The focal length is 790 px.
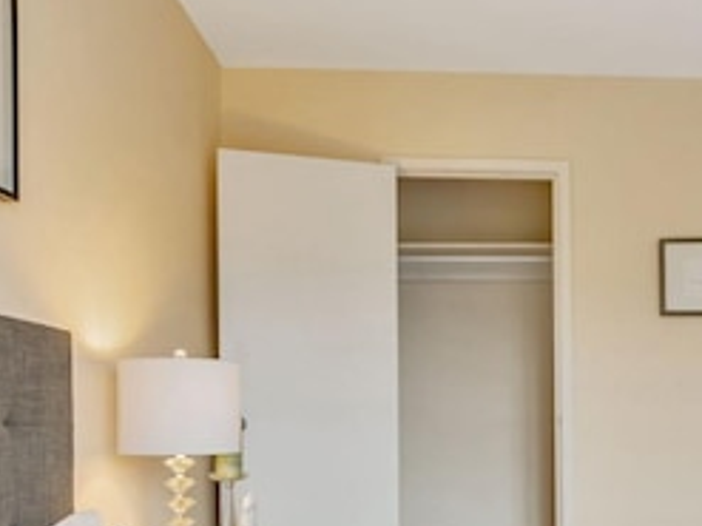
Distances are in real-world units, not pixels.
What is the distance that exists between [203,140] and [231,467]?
57.8 inches

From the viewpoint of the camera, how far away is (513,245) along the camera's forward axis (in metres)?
4.18

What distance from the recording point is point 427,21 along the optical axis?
3280mm

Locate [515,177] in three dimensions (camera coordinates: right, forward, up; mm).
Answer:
(771, 3680, 382)

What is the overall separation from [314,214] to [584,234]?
47.0 inches

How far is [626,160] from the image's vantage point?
11.8ft

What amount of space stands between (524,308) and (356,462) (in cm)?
155

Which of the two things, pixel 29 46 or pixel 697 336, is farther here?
pixel 697 336

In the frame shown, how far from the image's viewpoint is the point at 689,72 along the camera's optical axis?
3563 millimetres

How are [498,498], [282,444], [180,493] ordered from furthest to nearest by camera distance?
[498,498] → [282,444] → [180,493]

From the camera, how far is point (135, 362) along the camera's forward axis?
7.34ft

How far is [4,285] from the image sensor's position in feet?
6.12

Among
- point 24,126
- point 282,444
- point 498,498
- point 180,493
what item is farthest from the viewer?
point 498,498

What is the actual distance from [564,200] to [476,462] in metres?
1.54

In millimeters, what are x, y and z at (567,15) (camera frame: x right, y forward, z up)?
(847, 3140, 934)

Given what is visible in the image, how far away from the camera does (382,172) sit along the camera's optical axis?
3.45 m

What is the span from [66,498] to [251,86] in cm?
231

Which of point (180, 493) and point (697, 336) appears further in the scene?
point (697, 336)

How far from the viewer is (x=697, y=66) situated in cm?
350

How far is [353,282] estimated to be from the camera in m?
3.36

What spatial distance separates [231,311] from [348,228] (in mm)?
572

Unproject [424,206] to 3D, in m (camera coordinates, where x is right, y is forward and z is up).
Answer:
(0.43, 4.42, 0.29)

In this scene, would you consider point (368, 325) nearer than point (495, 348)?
Yes
